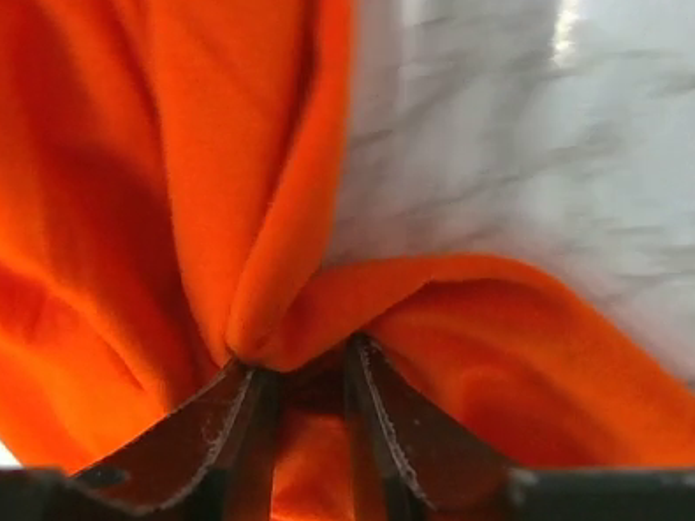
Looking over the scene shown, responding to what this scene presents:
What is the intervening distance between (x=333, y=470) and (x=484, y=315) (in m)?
0.049

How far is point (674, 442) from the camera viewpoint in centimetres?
14.2

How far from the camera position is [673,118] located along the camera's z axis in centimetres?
11.7

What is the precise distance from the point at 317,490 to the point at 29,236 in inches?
3.26

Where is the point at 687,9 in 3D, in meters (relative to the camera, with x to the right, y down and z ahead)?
(0.053, -0.039, 0.108)

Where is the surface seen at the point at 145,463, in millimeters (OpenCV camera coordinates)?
(-23, 23, 78)

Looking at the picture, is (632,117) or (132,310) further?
(132,310)

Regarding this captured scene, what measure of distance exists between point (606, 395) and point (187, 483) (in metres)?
0.095

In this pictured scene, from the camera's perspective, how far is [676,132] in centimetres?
11.9

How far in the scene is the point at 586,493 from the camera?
34 millimetres

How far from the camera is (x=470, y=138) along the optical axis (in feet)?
0.408

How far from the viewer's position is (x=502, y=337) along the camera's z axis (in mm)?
136

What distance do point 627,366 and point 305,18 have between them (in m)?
0.090

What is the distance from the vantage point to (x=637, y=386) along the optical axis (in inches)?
5.40

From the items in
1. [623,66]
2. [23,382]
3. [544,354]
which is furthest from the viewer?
[23,382]

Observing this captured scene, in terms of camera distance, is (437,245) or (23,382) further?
(23,382)

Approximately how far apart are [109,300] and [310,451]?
53 millimetres

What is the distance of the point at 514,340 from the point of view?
13.5 centimetres

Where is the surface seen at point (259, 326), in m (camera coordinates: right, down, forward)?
(-0.017, 0.013, 0.131)

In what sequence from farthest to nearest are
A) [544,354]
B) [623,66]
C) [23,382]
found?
[23,382] > [544,354] > [623,66]

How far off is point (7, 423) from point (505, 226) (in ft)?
0.414

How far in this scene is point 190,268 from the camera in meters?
0.132
